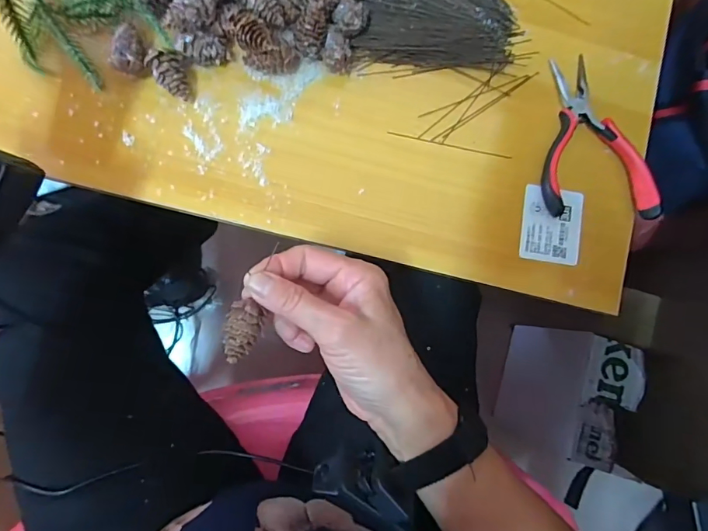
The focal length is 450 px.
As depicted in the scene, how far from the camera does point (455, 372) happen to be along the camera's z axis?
0.385 metres

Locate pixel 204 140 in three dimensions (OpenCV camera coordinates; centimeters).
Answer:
(-10.9, -9.0, 32.9)

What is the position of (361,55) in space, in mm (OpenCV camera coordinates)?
(6, -161, 347)

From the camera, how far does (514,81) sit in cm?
36.2

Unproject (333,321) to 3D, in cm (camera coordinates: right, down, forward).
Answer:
(-1.1, 3.0, 24.4)

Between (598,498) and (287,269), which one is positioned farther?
(598,498)

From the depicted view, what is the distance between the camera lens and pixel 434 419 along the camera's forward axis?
255 mm

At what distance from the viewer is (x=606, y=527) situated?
33.67 inches

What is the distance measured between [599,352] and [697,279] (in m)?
0.204

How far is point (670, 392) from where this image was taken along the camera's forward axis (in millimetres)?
699

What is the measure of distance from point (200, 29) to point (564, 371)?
656mm

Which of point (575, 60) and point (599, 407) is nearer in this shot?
point (575, 60)

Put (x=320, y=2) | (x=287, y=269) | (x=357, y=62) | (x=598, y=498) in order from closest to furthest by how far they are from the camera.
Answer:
(x=287, y=269)
(x=320, y=2)
(x=357, y=62)
(x=598, y=498)

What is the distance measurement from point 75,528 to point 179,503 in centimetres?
8.1

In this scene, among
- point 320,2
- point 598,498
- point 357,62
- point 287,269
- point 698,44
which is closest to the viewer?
point 287,269

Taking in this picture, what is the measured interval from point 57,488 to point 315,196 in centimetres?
31.6

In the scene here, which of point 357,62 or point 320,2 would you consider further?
point 357,62

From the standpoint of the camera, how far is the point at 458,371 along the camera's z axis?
0.388 m

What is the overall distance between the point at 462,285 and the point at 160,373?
29.2 centimetres

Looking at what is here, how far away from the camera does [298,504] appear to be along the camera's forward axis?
13.87 inches

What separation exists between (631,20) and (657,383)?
1.922 feet

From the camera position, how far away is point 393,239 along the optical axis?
35.1 cm

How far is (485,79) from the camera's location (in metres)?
0.360
